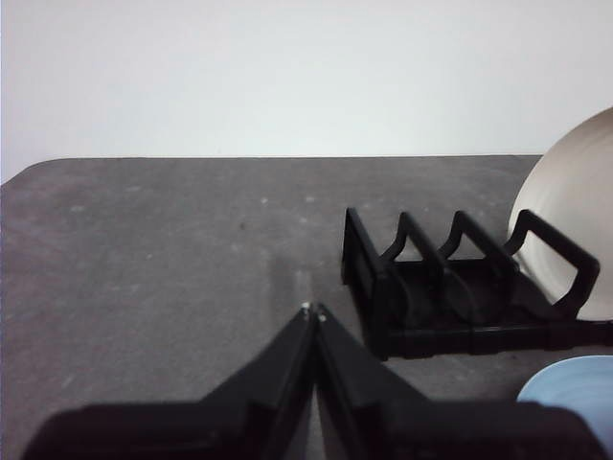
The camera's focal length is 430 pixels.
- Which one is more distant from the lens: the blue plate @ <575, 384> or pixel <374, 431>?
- The blue plate @ <575, 384>.
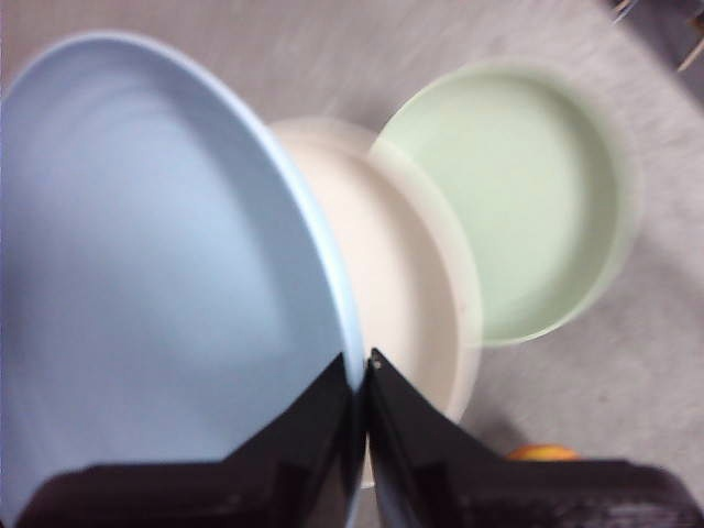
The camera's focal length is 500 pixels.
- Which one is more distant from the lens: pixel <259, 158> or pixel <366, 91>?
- Pixel <366, 91>.
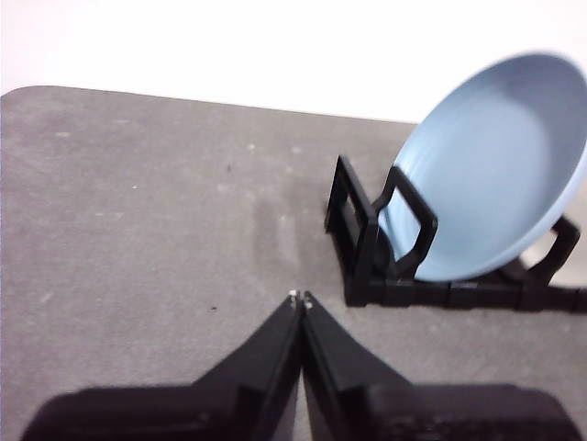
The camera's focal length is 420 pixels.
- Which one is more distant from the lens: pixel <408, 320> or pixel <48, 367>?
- Pixel <408, 320>.
